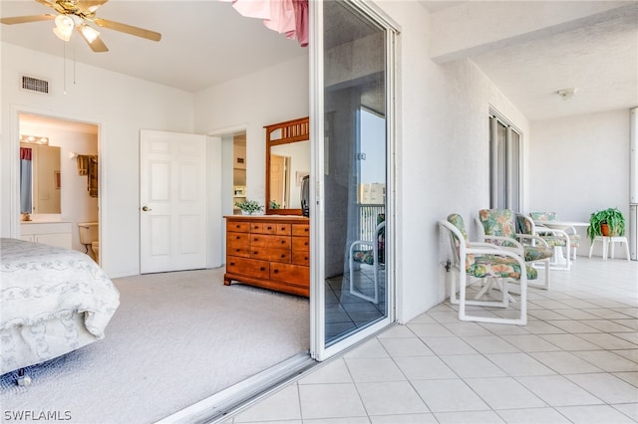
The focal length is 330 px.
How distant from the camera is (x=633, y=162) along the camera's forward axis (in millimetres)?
5547

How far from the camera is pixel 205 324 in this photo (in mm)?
2541

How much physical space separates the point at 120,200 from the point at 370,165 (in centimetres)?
355

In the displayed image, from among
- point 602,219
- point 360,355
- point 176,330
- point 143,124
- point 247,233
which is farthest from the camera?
point 602,219

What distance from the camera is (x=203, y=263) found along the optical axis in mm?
4910

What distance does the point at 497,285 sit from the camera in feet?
11.8

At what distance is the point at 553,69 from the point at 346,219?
363 cm

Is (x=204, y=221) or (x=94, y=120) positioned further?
(x=204, y=221)

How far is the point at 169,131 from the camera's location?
15.7 feet

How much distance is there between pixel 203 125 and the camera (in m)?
5.03

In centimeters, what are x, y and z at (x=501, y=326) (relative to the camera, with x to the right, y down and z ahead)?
(139, 88, 253)

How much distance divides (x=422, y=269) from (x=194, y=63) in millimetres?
3581

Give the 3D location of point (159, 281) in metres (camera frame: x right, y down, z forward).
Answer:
(-1.97, 0.85, 4.09)

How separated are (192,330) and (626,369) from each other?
2.69 metres

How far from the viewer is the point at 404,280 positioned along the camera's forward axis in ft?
8.50

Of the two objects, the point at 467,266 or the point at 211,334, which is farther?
the point at 467,266

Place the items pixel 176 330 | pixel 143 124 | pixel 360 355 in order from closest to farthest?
pixel 360 355, pixel 176 330, pixel 143 124

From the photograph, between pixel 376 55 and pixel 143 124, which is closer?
pixel 376 55

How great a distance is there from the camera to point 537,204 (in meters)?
6.61

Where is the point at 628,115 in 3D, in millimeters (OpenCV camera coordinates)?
(5265, -1636, 5645)

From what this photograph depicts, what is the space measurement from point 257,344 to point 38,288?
1.23 m

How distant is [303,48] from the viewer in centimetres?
371

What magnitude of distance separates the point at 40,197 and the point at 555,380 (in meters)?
6.56
